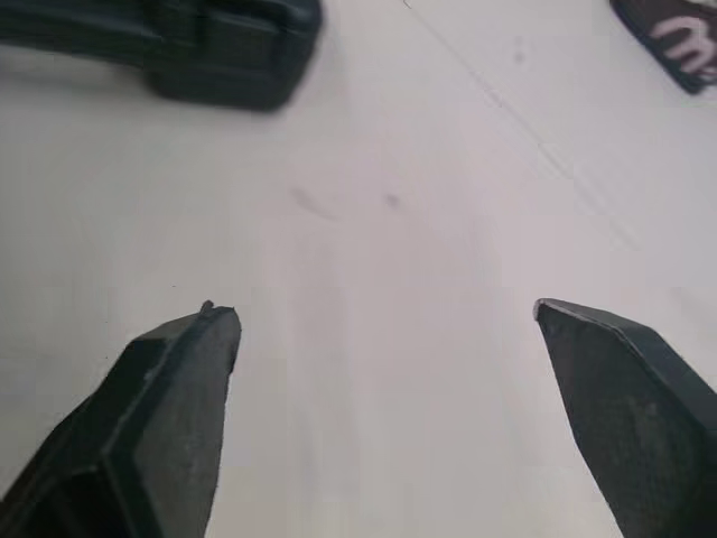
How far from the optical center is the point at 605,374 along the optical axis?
0.074m

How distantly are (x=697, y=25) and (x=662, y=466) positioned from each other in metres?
0.587

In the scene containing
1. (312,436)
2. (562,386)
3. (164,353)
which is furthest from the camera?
(312,436)

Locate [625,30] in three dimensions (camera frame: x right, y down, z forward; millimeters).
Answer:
(306, -273, 494)

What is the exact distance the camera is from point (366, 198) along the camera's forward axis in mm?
214

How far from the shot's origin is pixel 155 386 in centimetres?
6.1

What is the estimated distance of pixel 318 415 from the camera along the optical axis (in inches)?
6.09

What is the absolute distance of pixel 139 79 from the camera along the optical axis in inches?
7.07

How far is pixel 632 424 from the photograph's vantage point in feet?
0.220

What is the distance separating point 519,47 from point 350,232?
0.267m

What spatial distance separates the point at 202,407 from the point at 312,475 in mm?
79

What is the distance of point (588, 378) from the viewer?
0.262 ft

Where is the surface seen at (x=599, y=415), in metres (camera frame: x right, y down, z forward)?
(0.042, 0.026, 0.076)

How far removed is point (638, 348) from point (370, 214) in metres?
0.153

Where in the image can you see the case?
(214, 39)

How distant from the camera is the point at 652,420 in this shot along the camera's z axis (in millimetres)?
63

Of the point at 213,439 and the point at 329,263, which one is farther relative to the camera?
the point at 329,263

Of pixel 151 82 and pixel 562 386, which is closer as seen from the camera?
pixel 562 386
